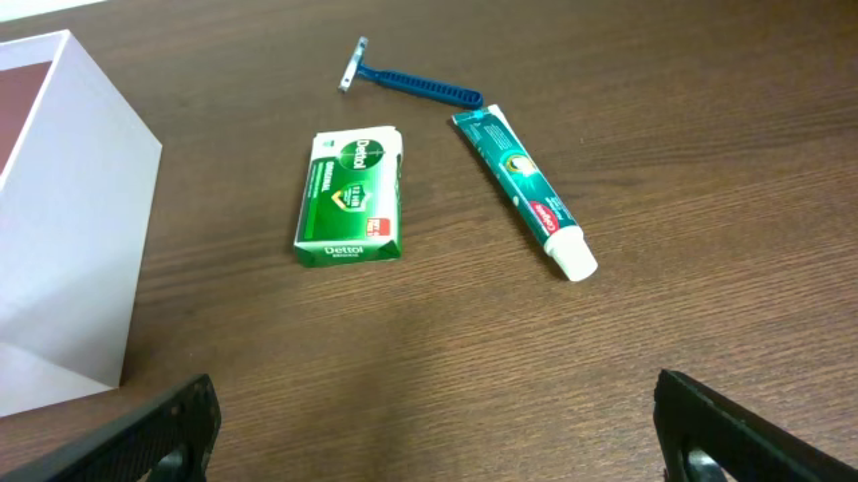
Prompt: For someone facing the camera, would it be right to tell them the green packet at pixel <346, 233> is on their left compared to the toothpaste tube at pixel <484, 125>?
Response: no

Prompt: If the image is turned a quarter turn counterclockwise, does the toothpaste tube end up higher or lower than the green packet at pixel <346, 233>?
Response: higher

